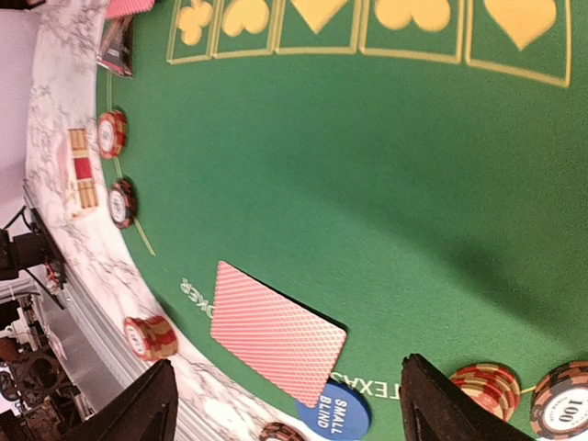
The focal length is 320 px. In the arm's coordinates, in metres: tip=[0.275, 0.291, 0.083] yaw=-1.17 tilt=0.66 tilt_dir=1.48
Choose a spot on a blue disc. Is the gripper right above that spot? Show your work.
Blue disc: pixel (340, 417)
Going straight down, the gripper lands at: (361, 309)
Error right in the image ≈ -0.005 m
Error up in the image ≈ -0.074 m
Image right, in the arm's axes = (cos(yaw), sin(yaw)) = (cos(-1.17), sin(-1.17)) = (0.390, -0.921)
Image up, in the arm's axes = (-sin(yaw), cos(yaw)) = (0.921, 0.390)
Move = error right × image right + error up × image up = -0.005 × (0.390, -0.921) + (-0.074) × (0.921, 0.390) = (-0.070, -0.024) m
Target = tip + move = (0.275, 0.291) + (-0.070, -0.024) = (0.205, 0.267) m
Length of the move = √((-0.070)² + (-0.024)²) = 0.074 m
Lined up (within 0.02 m)? 0.074 ≥ 0.02, so no
